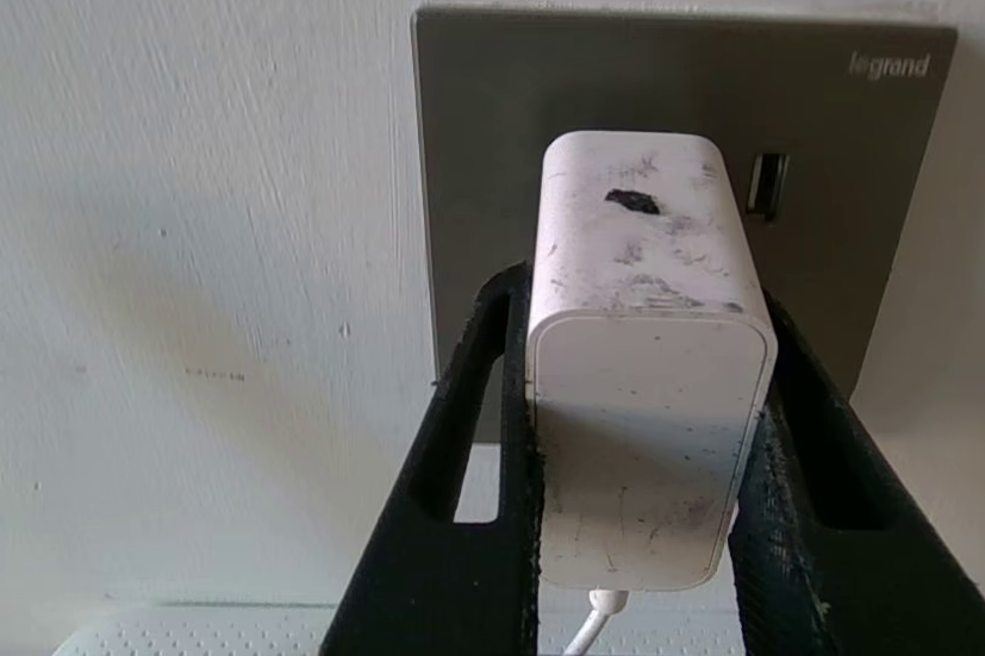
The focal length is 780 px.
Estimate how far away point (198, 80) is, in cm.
13.8
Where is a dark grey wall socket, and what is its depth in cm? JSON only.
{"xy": [511, 125], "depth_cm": 13.3}
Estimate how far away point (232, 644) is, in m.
0.197
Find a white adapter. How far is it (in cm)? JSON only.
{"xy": [648, 362], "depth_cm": 9.3}
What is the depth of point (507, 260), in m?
0.145
